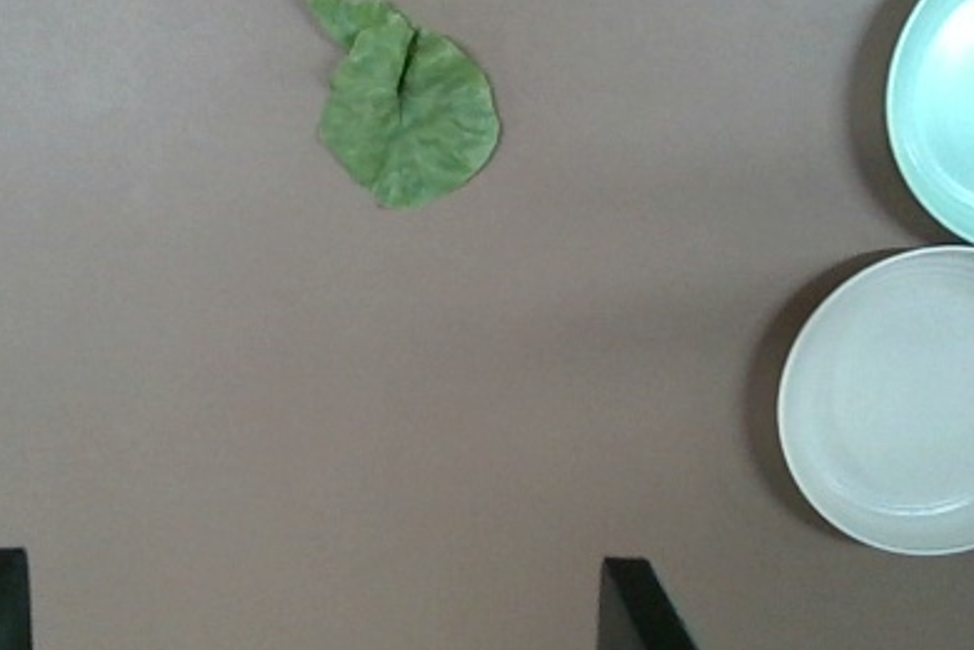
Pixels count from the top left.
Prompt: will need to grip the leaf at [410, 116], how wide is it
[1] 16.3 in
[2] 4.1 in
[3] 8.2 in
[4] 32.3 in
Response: [2]

